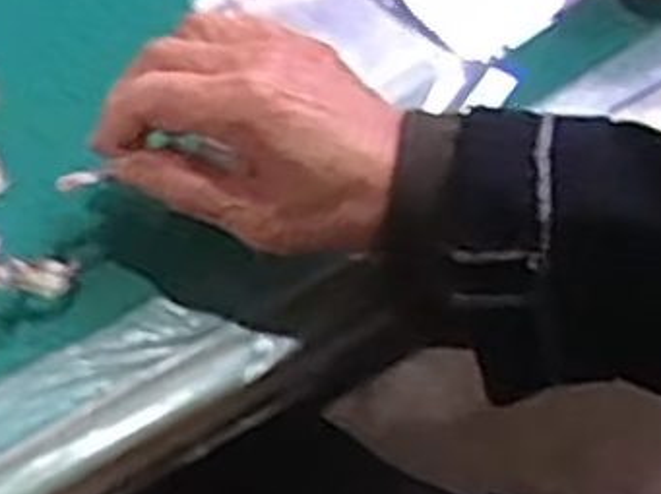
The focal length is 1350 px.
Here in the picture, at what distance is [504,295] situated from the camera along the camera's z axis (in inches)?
19.30

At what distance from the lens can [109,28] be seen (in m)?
0.623

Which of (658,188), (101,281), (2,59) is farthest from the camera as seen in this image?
(2,59)

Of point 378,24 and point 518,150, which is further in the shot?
point 378,24

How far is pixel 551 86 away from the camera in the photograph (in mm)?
612

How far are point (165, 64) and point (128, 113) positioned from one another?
24 mm

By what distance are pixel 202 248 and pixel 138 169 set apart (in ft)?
0.166

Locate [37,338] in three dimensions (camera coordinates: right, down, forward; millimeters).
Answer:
(-111, 35, 513)

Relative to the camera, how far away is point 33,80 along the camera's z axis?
1.924ft

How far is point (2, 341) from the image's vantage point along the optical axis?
0.511 metres

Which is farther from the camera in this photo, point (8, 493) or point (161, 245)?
point (161, 245)

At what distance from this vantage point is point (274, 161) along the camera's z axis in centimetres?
48.5

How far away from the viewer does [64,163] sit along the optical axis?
0.572 metres

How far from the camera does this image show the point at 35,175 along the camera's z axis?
22.09 inches

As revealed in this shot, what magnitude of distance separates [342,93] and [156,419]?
139 millimetres

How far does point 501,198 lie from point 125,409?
0.158 meters

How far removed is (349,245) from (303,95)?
0.058 metres

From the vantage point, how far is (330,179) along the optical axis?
0.485 metres

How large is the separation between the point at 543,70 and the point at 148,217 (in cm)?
19.4

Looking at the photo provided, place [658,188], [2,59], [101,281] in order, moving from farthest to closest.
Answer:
[2,59], [101,281], [658,188]

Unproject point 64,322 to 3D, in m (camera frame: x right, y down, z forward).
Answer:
(-0.102, 0.029, 0.518)

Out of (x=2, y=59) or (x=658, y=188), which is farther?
(x=2, y=59)

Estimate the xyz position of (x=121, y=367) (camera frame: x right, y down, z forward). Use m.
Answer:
(-0.079, 0.045, 0.508)
